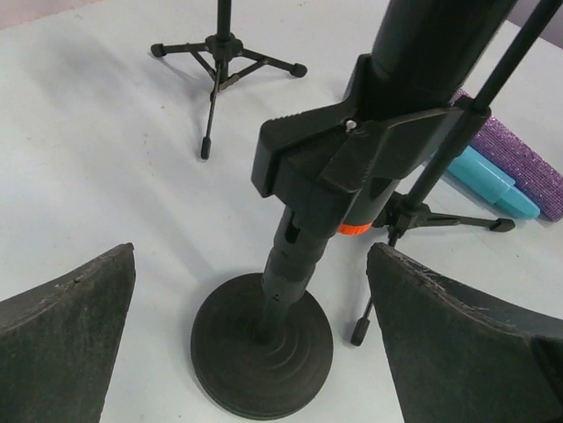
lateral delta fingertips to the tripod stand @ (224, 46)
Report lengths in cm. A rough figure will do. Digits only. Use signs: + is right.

-3

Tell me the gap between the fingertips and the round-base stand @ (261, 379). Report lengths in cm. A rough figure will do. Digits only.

17

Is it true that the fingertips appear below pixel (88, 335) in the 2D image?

no

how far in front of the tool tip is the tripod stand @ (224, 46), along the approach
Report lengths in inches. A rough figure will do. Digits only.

12

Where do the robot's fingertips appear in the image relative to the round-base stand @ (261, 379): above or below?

above

